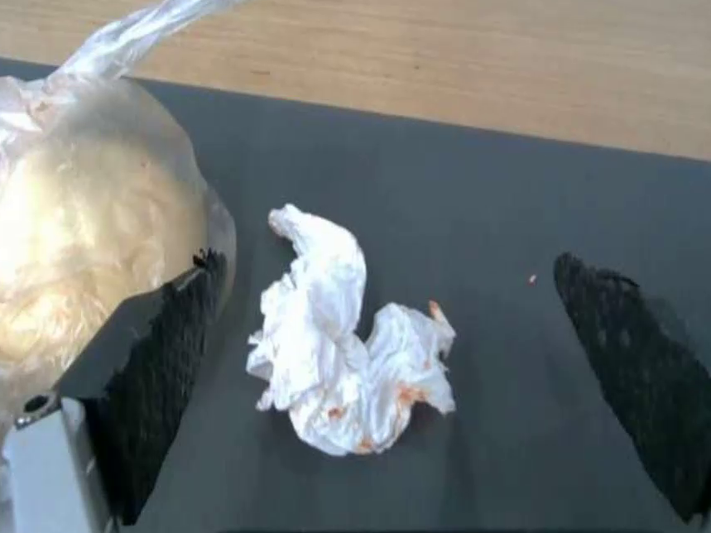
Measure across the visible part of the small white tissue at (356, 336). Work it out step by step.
Physical size ≈ 6.6 cm
Edge pixels: (264, 322), (447, 351)
Size in pixels = √((447 − 264)² + (351 − 322)²) = 185 px
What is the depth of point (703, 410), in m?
0.071
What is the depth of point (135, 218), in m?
0.122
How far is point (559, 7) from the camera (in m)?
0.350
